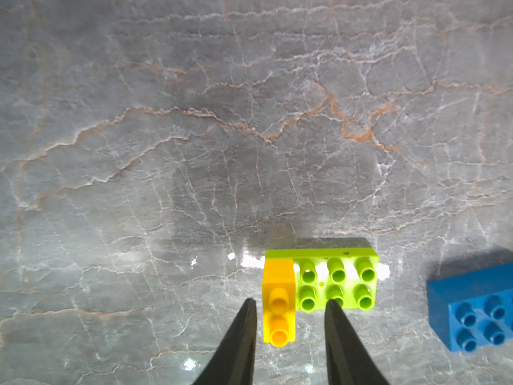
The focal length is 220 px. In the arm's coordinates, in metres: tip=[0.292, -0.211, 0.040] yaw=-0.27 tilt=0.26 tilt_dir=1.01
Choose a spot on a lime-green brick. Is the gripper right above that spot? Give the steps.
Lime-green brick: at (334, 273)
Spot straight below the gripper: (288, 312)
Gap right in the picture ≈ 0.027 m
Gap up in the picture ≈ 0.004 m
Picture right, in the arm's axes = (cos(yaw), sin(yaw)) = (cos(-0.27), sin(-0.27)) = (0.964, -0.267)
Picture up, in the arm's axes = (-sin(yaw), cos(yaw)) = (0.267, 0.964)
Move = gap right * picture right + gap up * picture up = 0.027 * (0.964, -0.267) + 0.004 * (0.267, 0.964) = (0.027, -0.003) m
Target = tip + move = (0.292, -0.211) + (0.027, -0.003) = (0.319, -0.214) m
Distance to move = sqrt(0.027^2 + (-0.003)^2) = 0.027 m
Lined up (within 0.02 m)? 0.027 >= 0.02, so no
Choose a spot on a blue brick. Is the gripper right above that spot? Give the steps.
Blue brick: at (488, 293)
Spot straight below the gripper: (288, 312)
Gap right in the picture ≈ 0.110 m
Gap up in the picture ≈ -0.008 m (as if seen from straight overhead; perspective puts the point's pixel above the landing spot)
Picture right, in the arm's axes = (cos(yaw), sin(yaw)) = (cos(-0.27), sin(-0.27)) = (0.964, -0.267)
Picture up, in the arm's axes = (-sin(yaw), cos(yaw)) = (0.267, 0.964)
Move = gap right * picture right + gap up * picture up = 0.110 * (0.964, -0.267) + (-0.008) * (0.267, 0.964) = (0.104, -0.037) m
Target = tip + move = (0.292, -0.211) + (0.104, -0.037) = (0.396, -0.248) m
Distance to move = sqrt(0.104^2 + (-0.037)^2) = 0.110 m
Lined up (within 0.02 m)? 0.110 >= 0.02, so no
